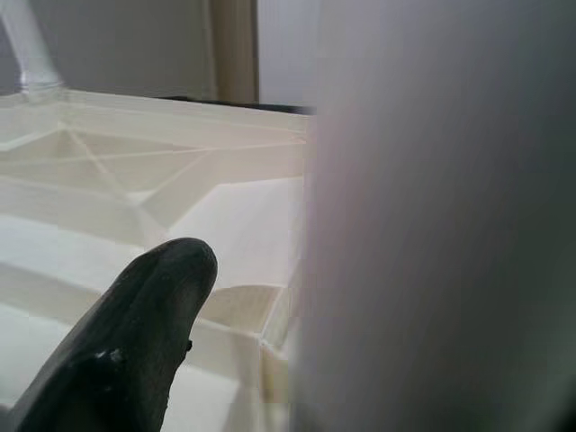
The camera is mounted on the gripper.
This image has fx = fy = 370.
Input: How far into the scene is the point at column 383, row 315, counting from the camera?
A) 25 millimetres
B) 69 millimetres
C) 116 millimetres
D) 42 millimetres
Output: B)
Input: From the leg seen at column 441, row 217, how far is the point at column 384, row 182?
Output: 12 millimetres
Input: Give the depth of the leg seen at column 441, row 217 relative to the camera.
A) 58 millimetres
B) 182 millimetres
C) 102 millimetres
Output: A)
Input: Check: the point at column 403, row 198 nearer than 130 millimetres to camera?
A) Yes
B) No
Output: A)
Input: Estimate the camera's range to the point at column 121, row 299.
A) 66 millimetres
B) 100 millimetres
Output: A)
Input: Determine whether the point at column 384, row 182 is positioned at a distance of less than 40 millimetres from the camera.
A) No
B) Yes
Output: A)
